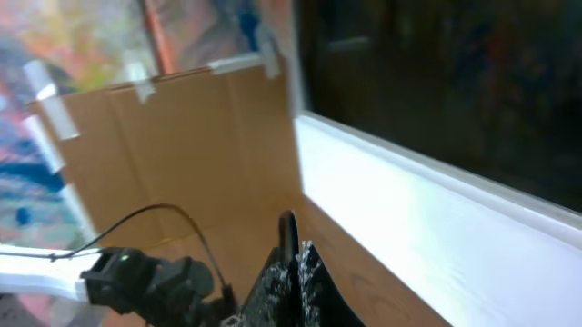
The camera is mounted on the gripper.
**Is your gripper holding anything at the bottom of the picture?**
No, my gripper doesn't appear to be holding anything.

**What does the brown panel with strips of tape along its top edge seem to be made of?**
It seems to be made of cardboard.

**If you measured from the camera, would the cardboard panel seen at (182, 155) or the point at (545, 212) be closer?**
That's the point at (545, 212).

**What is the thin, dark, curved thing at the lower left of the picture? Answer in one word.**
Cable

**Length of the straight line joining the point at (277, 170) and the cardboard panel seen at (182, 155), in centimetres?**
My estimate is 38.5 cm.

